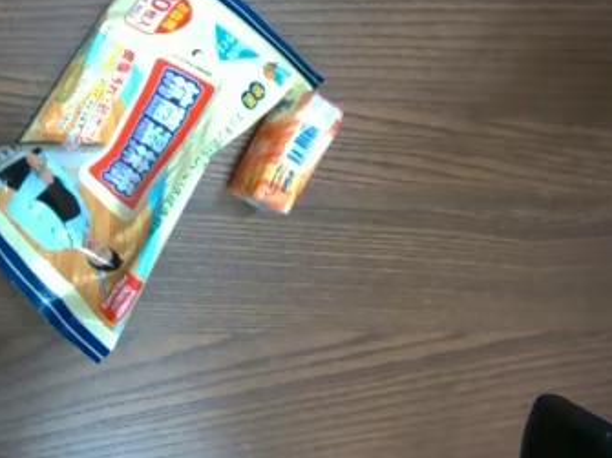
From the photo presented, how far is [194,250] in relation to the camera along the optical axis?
0.389 metres

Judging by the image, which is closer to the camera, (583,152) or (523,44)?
(523,44)

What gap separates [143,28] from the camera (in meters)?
0.340

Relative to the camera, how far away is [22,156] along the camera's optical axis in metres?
0.300

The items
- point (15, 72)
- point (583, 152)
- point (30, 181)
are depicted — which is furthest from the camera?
point (583, 152)

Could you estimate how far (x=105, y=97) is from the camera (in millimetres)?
336

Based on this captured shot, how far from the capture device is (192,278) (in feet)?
1.280

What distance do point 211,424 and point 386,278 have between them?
0.535 feet

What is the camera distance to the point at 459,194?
46.9cm

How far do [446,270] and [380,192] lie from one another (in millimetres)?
82

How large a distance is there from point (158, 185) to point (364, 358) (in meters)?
0.207

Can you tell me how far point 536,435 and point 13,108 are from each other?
336 mm

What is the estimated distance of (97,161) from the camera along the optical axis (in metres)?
0.324

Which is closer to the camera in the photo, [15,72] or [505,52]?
[15,72]

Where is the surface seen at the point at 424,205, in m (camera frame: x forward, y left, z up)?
(0.457, -0.084, 0.018)

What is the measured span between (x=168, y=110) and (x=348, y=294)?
0.612 ft

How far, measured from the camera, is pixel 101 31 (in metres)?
0.338

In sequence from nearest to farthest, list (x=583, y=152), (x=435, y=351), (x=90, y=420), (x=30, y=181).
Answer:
(x=30, y=181) → (x=90, y=420) → (x=435, y=351) → (x=583, y=152)

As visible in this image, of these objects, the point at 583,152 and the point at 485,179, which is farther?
the point at 583,152

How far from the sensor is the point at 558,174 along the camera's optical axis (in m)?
0.504

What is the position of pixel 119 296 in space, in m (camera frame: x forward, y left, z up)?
(0.325, 0.106, -0.038)

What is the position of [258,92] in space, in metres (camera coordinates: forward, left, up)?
(0.366, 0.030, 0.085)

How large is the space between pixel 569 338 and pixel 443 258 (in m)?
0.139
